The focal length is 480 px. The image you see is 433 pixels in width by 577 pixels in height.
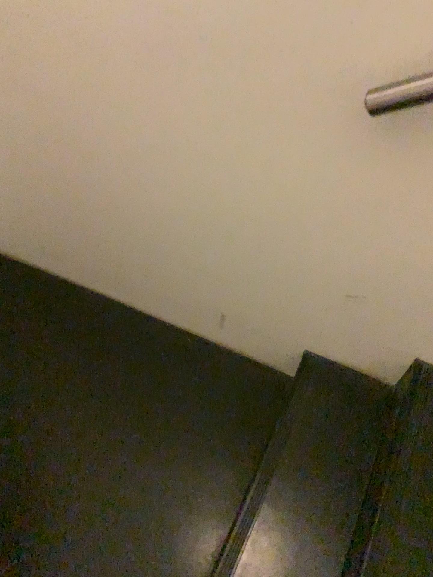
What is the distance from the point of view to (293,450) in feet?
4.10

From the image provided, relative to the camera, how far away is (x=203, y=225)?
1249mm

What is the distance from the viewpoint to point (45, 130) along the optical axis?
1269 mm

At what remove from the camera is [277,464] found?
123 cm

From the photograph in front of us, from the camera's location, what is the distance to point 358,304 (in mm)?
1204

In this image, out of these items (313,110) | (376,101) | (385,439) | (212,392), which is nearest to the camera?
(376,101)

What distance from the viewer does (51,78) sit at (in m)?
1.11

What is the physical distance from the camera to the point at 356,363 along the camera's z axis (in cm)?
139

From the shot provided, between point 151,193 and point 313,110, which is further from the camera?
point 151,193

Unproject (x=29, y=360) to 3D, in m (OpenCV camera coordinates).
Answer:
(-0.62, 0.26, 1.60)

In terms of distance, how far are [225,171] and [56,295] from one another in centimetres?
98

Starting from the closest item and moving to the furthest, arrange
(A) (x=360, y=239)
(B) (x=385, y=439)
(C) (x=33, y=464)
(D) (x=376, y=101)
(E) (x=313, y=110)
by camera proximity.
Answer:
(D) (x=376, y=101), (E) (x=313, y=110), (A) (x=360, y=239), (B) (x=385, y=439), (C) (x=33, y=464)

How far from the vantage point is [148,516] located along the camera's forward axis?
1312 mm

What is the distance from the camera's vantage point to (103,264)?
1.61 metres

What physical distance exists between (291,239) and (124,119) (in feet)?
1.55

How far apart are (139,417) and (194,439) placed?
18 cm

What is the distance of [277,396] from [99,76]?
104 centimetres

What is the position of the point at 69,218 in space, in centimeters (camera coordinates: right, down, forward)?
(-46, -20, 151)

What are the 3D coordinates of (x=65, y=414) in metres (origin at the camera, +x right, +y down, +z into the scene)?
(-0.46, 0.41, 1.49)

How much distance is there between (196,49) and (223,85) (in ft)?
0.26

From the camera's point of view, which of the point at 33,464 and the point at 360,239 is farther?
the point at 33,464

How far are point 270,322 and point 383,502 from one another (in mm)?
564

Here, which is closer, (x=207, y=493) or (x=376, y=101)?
(x=376, y=101)
